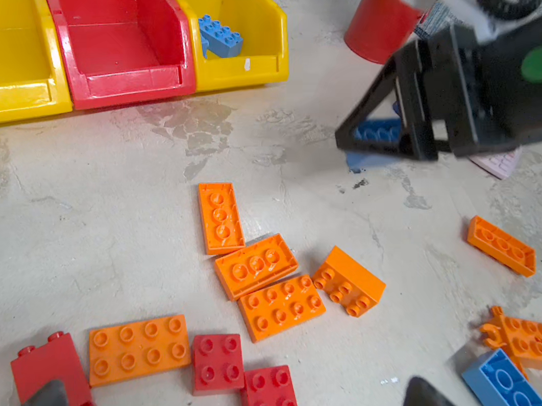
(1) If the robot clears objects from right to left in the image, which does it pick first, the orange brick seen at x=282, y=305 or the orange lego seen at x=139, y=348? Answer in JSON.
Solution: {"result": "the orange brick"}
(2) Suppose the orange lego seen at x=139, y=348 is rotated so it points at the orange brick seen at x=282, y=305. Does it then point right or left in the camera's view? Answer in JSON.
Solution: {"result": "right"}
